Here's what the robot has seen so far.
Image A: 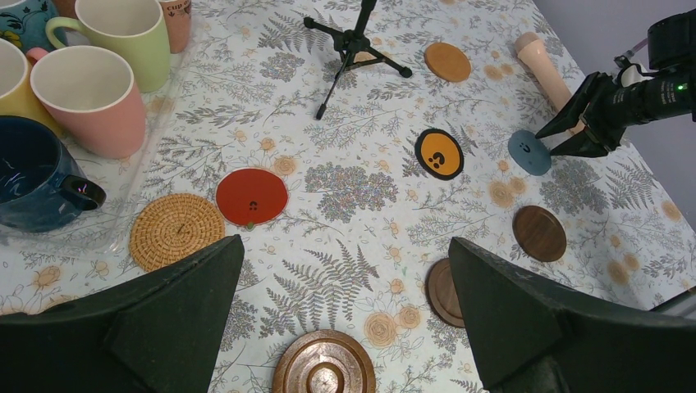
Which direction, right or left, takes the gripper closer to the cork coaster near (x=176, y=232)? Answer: left
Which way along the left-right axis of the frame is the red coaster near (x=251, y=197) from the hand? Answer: left
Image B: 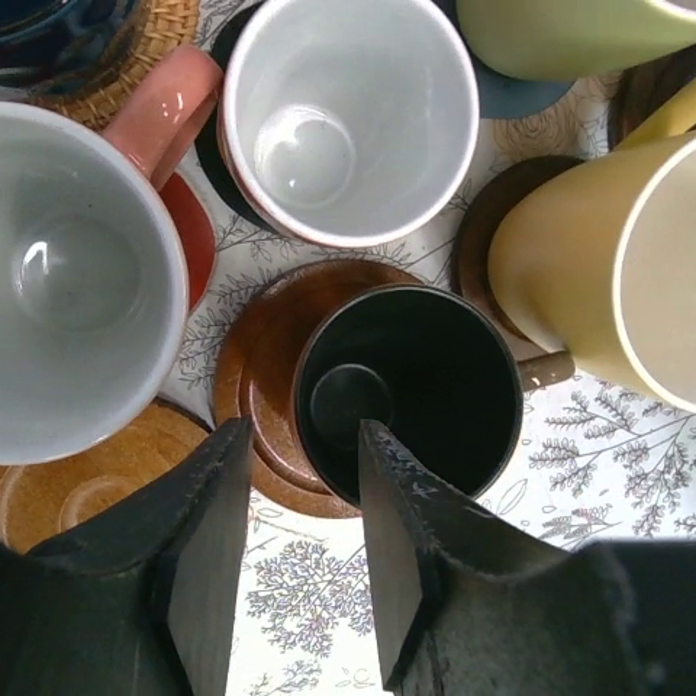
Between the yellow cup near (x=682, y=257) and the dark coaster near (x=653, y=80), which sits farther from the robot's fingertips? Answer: the dark coaster
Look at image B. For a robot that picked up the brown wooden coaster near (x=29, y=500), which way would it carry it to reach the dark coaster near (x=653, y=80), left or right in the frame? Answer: right
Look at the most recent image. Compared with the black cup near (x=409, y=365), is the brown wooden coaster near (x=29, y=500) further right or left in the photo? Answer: left
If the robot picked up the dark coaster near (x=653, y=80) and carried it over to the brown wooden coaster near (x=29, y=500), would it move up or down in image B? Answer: down
